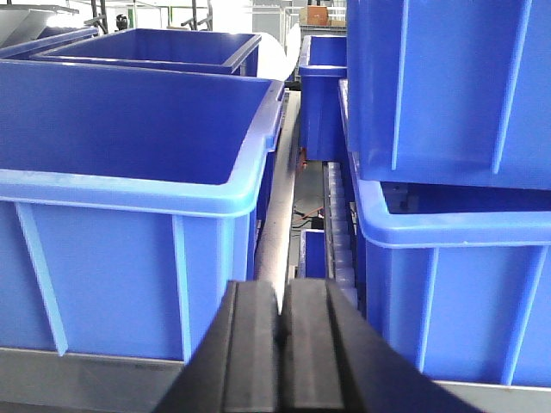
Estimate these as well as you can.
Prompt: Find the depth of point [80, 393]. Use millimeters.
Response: 343 millimeters

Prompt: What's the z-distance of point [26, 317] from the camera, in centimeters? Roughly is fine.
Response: 32 centimeters

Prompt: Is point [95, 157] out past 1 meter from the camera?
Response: no

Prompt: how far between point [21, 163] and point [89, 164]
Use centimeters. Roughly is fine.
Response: 10 centimeters

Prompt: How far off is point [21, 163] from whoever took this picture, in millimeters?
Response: 616 millimeters

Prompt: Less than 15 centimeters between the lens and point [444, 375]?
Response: no

